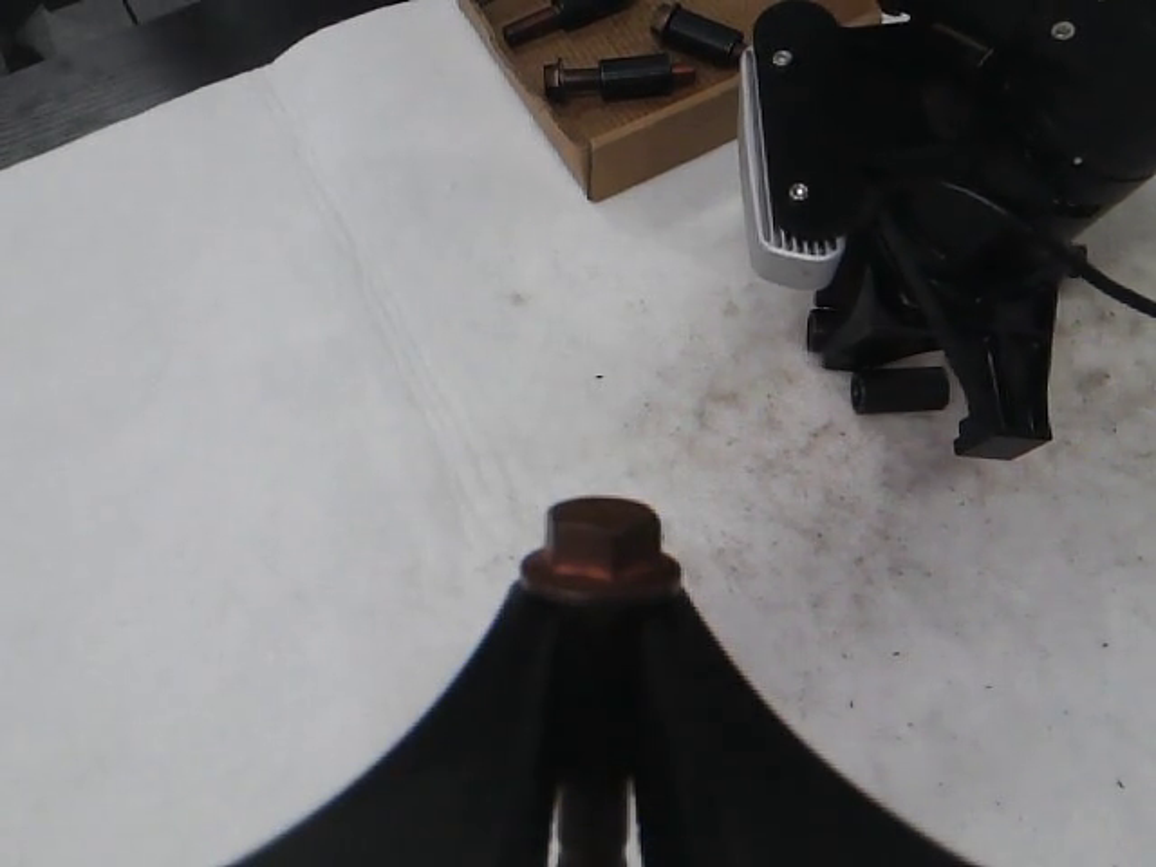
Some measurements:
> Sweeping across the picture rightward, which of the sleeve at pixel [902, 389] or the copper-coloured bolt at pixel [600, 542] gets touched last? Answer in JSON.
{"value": "the sleeve"}
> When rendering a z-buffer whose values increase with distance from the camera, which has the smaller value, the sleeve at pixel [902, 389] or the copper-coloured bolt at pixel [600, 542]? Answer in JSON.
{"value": "the copper-coloured bolt"}
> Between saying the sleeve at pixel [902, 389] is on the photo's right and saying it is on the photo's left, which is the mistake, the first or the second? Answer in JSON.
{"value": "the second"}
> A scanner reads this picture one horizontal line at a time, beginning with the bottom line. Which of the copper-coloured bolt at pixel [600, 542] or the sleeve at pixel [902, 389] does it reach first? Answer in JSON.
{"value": "the copper-coloured bolt"}
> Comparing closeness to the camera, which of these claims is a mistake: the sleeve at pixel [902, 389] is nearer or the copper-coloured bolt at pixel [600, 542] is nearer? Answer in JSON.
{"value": "the sleeve is nearer"}
